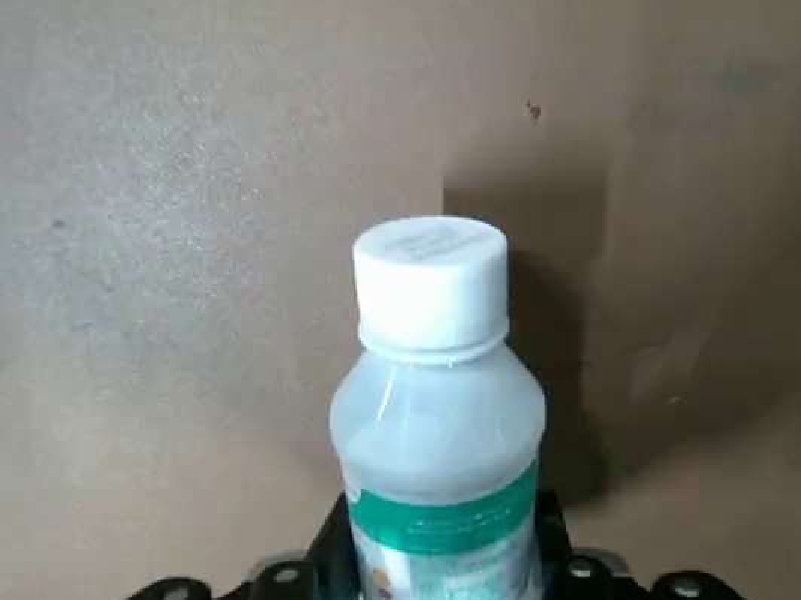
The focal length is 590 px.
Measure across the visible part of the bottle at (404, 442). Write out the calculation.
Real span ≈ 4.1 cm
Endpoints: (333, 442), (538, 442)
Span in the image = 538 - 333 = 205 px
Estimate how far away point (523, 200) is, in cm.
12.8
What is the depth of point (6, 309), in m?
0.151
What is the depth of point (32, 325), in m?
0.153
